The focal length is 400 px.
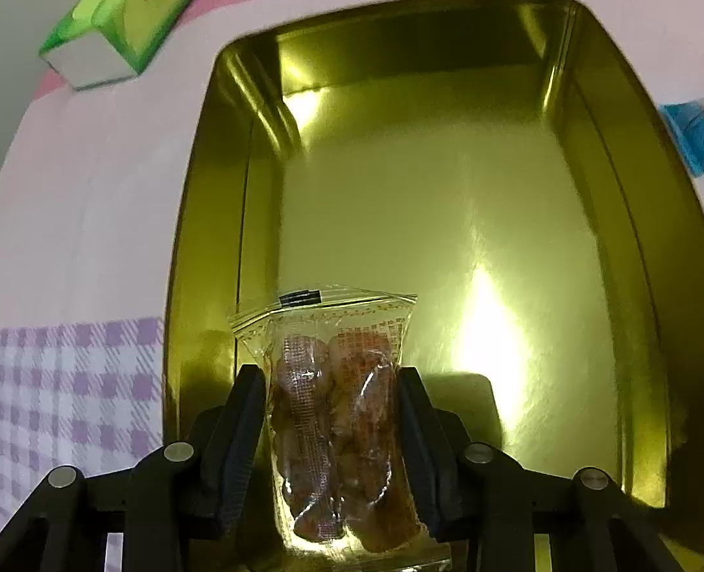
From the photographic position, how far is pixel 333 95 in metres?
0.191

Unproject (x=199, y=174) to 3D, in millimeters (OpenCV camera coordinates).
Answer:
(-56, -41, 136)

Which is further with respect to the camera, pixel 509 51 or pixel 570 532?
pixel 509 51

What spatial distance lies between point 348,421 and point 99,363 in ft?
0.470

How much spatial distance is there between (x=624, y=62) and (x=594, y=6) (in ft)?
0.429

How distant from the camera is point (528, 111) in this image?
0.549 feet

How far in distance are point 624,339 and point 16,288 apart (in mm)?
355

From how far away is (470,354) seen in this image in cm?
14.3

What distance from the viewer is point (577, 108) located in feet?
0.533

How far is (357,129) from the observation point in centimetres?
18.2

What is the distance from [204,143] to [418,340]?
11.1cm

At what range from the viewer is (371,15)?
0.482 ft

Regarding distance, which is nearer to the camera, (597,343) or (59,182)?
(597,343)

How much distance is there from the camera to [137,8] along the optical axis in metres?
0.218

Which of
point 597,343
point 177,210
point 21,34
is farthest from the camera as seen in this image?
point 21,34

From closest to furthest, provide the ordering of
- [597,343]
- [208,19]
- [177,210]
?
[597,343]
[177,210]
[208,19]

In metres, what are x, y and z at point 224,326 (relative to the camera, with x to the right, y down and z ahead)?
(-0.046, 0.015, 0.140)

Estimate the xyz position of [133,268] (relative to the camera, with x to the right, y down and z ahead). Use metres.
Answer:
(-0.114, -0.008, 0.186)

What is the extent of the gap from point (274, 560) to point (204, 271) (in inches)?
4.47

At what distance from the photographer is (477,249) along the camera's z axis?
0.506 ft

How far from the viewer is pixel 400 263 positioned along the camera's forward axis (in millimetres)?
159

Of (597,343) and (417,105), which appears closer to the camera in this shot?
(597,343)

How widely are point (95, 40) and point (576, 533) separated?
357mm
